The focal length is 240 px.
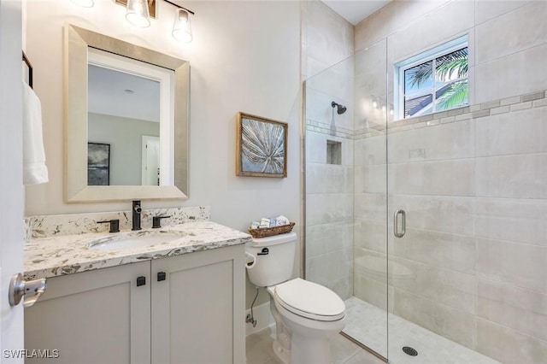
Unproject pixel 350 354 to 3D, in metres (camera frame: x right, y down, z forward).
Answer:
(0.53, 1.18, 1.64)

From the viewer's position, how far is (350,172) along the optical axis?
2246 mm

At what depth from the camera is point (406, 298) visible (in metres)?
2.02

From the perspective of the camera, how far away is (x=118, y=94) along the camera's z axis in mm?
1352

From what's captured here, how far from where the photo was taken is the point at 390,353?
5.37ft

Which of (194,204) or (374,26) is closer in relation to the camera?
(194,204)

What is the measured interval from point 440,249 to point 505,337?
0.61m

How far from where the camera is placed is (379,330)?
185cm

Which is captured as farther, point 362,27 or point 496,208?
point 362,27

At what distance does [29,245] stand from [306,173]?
5.93ft

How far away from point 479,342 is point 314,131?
1964mm

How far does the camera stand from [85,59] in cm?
124

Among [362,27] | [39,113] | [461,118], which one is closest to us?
[39,113]

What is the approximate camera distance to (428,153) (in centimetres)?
192

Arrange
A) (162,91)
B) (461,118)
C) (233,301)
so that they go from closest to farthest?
(233,301) → (162,91) → (461,118)

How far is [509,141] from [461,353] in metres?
1.46

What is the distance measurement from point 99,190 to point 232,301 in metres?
0.90

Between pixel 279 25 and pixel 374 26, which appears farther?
pixel 374 26

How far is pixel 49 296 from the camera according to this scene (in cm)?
77

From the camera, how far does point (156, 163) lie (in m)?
1.45

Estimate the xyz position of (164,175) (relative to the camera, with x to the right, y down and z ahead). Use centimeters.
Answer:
(-66, -4, 147)

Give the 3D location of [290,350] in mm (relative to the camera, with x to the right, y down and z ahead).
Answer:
(106, 1070, 1522)

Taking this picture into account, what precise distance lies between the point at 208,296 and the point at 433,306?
1.79 metres
